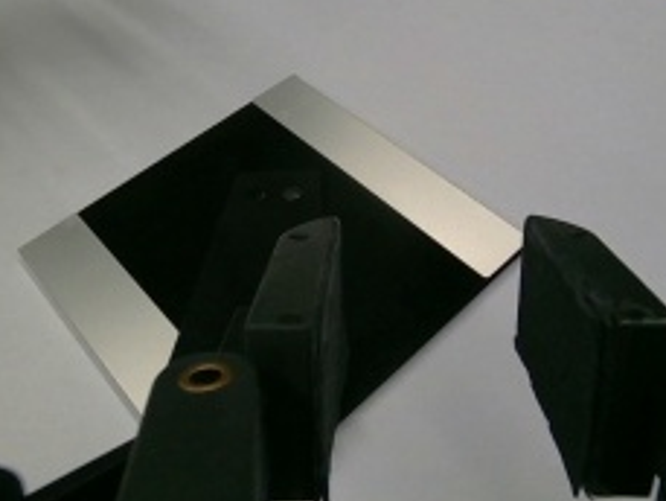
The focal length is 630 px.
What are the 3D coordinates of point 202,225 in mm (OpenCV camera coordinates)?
(-58, -11, 286)

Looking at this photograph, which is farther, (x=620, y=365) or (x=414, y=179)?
(x=414, y=179)

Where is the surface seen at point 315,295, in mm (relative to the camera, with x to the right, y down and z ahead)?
(-2, 6, 79)

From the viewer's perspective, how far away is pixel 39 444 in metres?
0.24

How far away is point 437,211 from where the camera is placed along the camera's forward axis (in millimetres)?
277

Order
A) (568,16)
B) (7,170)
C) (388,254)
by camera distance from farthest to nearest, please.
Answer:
(568,16), (7,170), (388,254)

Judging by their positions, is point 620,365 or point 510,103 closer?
point 620,365

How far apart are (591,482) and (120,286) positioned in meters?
0.23

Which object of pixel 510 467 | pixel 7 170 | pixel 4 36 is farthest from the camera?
pixel 4 36

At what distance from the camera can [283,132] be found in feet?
1.04

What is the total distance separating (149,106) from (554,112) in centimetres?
21.1

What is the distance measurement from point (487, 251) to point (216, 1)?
24.3 cm

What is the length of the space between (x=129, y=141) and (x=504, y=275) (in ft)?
0.65

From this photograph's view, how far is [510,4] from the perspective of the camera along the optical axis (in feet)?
1.19

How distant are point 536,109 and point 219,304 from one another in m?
0.18

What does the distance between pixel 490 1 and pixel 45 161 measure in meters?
0.26

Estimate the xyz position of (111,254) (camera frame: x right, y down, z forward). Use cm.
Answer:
(-9.6, 0.2, 28.3)

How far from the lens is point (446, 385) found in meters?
0.23

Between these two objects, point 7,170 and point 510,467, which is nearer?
point 510,467

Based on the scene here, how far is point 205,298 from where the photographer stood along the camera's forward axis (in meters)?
0.26

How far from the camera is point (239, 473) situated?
0.06 m

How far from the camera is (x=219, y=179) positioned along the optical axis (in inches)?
11.86

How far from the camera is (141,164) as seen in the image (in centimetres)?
31.6
